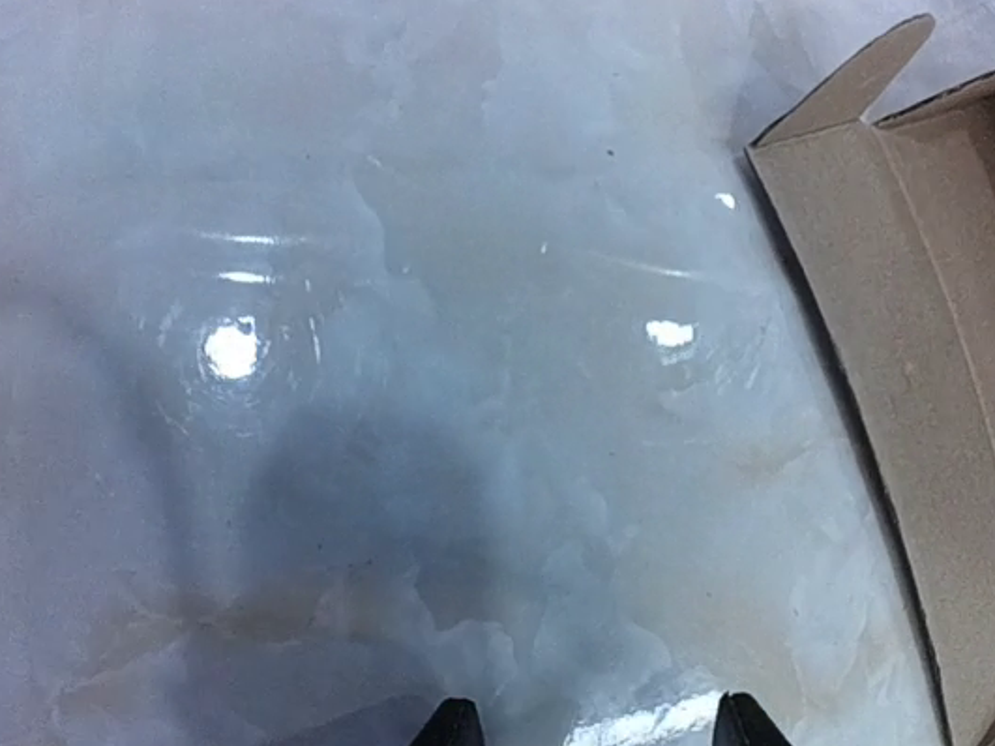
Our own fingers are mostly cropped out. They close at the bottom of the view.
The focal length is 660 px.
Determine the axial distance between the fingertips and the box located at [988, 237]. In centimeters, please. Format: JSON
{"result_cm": 11.0}
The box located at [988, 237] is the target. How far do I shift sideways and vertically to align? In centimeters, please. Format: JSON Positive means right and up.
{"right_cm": 11.8, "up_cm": 5.6}
